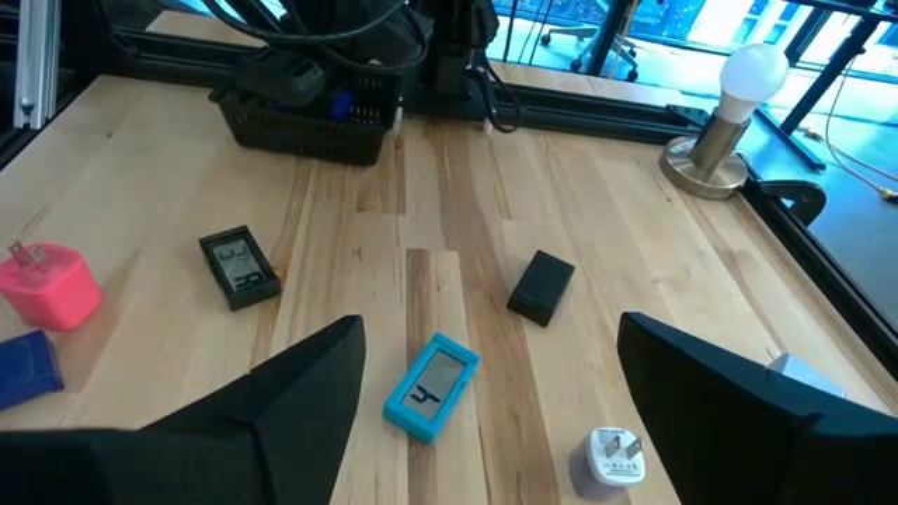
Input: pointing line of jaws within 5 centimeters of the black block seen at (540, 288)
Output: No
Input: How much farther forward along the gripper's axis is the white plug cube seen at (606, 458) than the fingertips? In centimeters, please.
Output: Approx. 9.8 centimeters
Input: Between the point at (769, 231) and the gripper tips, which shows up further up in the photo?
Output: The point at (769, 231)
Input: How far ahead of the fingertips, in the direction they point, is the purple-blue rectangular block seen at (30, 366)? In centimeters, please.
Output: Approx. 10.9 centimeters
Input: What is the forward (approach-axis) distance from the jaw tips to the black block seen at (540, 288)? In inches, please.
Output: Approx. 8.9 inches
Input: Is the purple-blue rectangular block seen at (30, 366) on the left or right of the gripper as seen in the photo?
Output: Left
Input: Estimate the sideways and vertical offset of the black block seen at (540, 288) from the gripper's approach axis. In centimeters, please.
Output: Right 5.3 centimeters, then down 9.6 centimeters
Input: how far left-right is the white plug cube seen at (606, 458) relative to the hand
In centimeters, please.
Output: Right 7.1 centimeters
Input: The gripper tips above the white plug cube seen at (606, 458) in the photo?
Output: Yes
